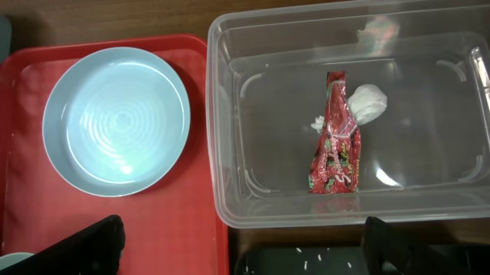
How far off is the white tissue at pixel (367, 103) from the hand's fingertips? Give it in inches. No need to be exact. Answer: 9 inches.
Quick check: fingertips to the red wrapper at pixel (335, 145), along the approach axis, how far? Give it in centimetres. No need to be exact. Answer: 17 centimetres.
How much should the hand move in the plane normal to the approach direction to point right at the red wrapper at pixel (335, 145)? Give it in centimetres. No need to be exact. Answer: 10 centimetres to the right, 5 centimetres down.
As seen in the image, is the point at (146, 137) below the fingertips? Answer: No.
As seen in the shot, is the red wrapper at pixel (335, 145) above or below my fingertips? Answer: Above.
